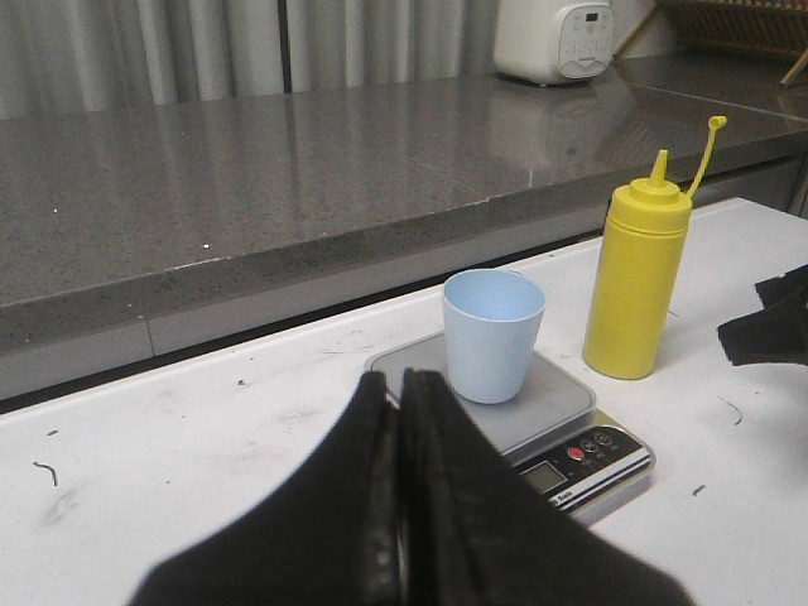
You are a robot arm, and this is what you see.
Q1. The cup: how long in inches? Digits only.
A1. 4.0

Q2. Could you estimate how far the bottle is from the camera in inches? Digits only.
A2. 19.4

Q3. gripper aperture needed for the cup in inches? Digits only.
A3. 2.6

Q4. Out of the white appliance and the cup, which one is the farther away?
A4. white appliance

